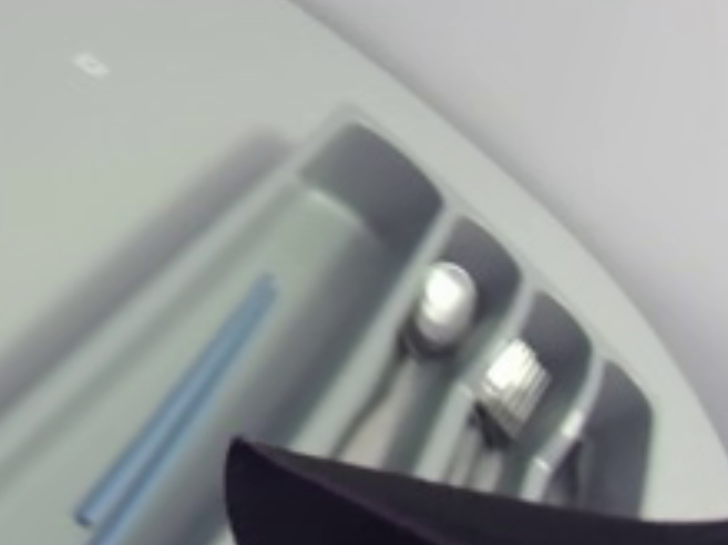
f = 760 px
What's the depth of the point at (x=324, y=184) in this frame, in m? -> Approximately 0.460m.
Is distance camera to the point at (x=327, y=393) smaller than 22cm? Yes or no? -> No.
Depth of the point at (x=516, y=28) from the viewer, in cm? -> Approximately 61.2cm.
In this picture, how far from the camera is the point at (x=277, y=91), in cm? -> Approximately 52.4cm.
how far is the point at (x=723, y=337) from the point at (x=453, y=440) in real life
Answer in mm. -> Approximately 459mm.
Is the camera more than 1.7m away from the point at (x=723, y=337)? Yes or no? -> No.
